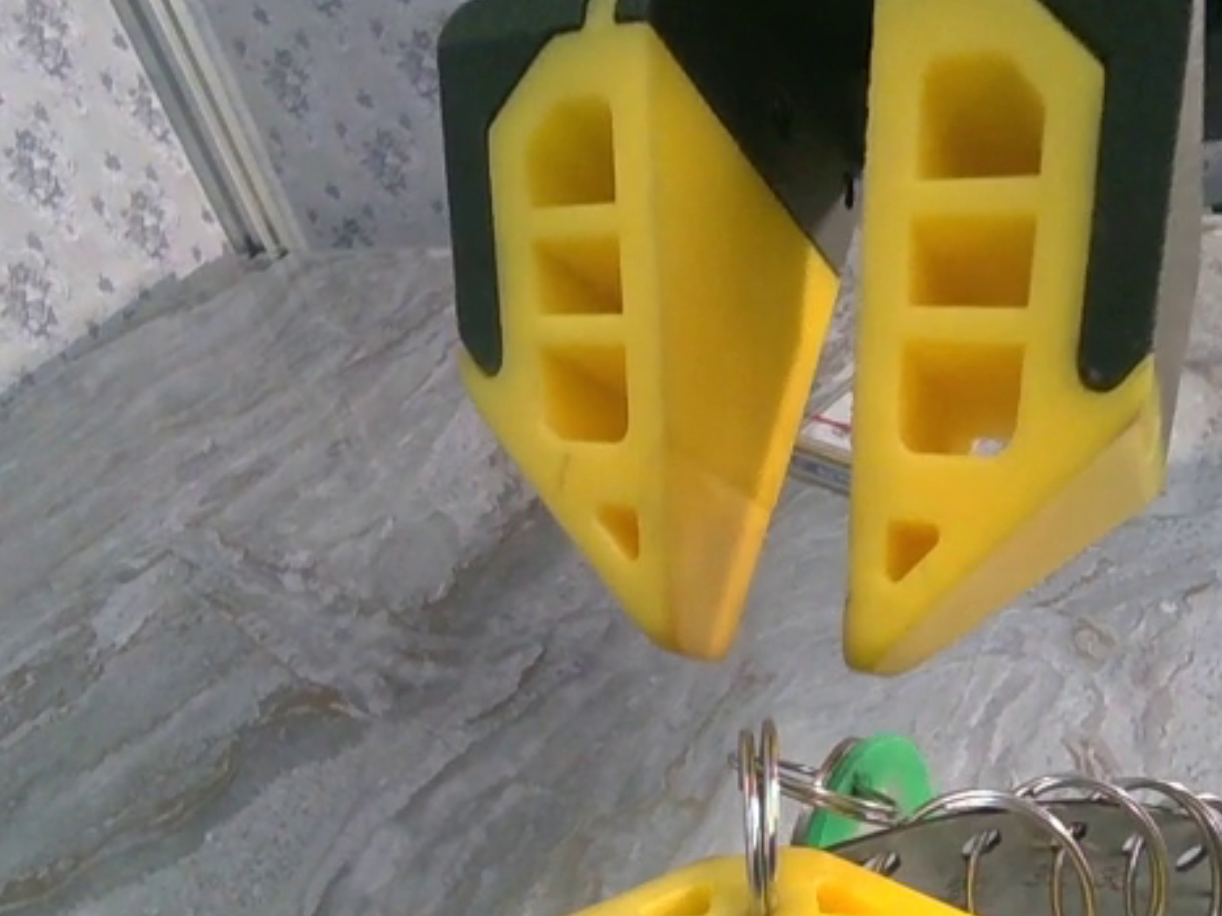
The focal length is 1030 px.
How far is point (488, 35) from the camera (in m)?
0.10
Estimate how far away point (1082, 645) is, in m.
0.34
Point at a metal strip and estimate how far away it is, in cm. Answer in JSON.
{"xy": [160, 17], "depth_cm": 72.2}
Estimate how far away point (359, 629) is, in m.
0.40
